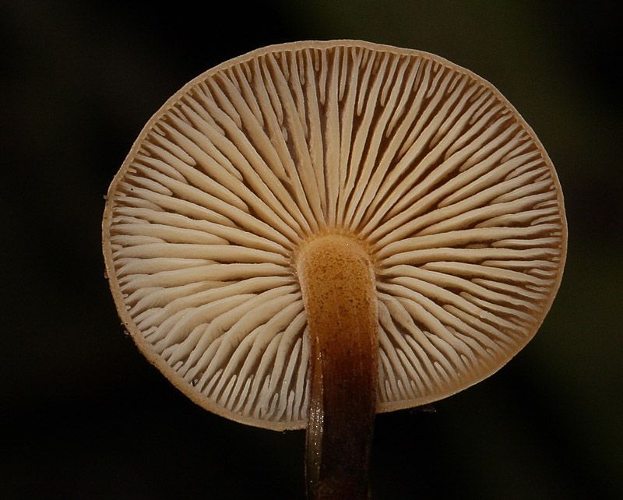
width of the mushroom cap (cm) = 3.1
